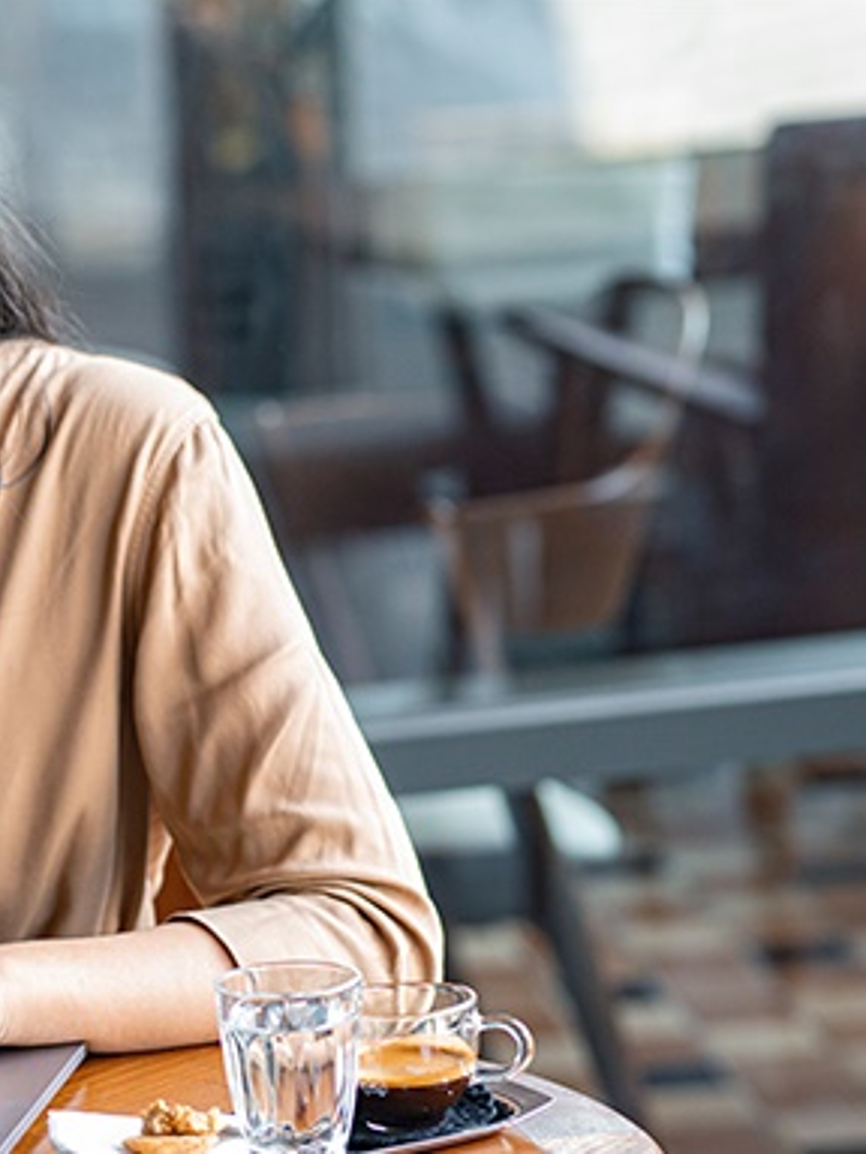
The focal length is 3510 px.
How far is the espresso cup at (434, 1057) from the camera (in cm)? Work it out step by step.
Edges: (357, 1056), (534, 1056)
Actual size ≈ 7.1 cm
Size in pixels = 534 - 357 = 177 px
Depth = focal length × actual size / size in pixels = 3510 × 7.1 / 177 = 140.8 cm
